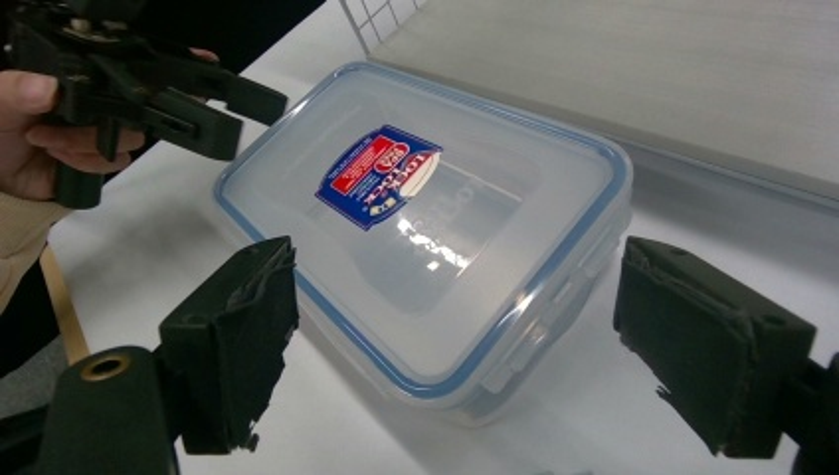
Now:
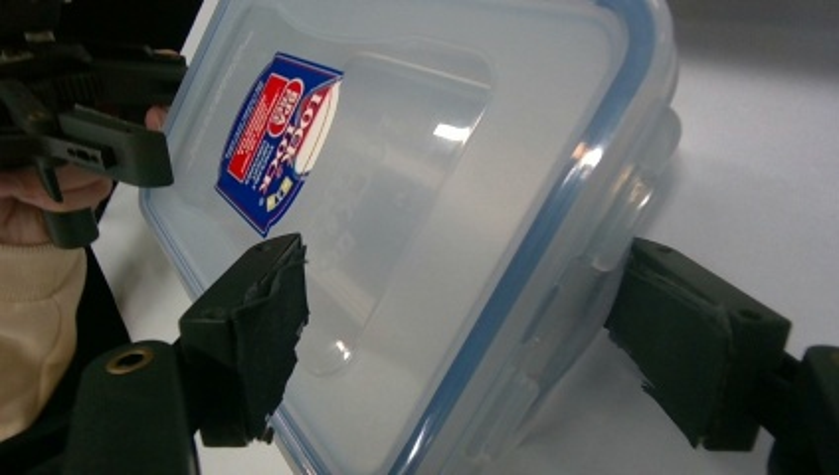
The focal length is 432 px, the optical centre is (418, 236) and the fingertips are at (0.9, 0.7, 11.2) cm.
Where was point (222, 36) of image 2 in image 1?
[328, 100]
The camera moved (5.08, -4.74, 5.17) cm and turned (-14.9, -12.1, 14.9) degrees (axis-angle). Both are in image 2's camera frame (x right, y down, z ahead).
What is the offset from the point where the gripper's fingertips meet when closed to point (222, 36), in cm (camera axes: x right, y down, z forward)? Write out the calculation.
Match in image 1: (328, 100)
Lens distortion: small
Without the rotation = (328, 100) rotated by (14.9, 12.1, -14.9) degrees = (365, -10)
Disparity in x = 365 − 222 = 143 px
Pixels from centre = 365 − 418 = -53 px
Depth = (focal length × move right − pixels from centre × move ahead) ÷ disparity = (432 × 5.08 − (-53) × 5.17) ÷ 143 = (2194.56 − (-274.01)) ÷ 143 = 2468.57 ÷ 143 = 17.3 cm
Right of the camera ≈ -7.9 cm
Down from the camera ≈ -8.1 cm
From the fingertips = (right, down, depth) − fingertips = (-7.9, -8.1, 17.3) − (0.9, 0.7, 11.2) = (-8.8, -8.8, 6.1) cm
Is that point where the fingertips would close? no
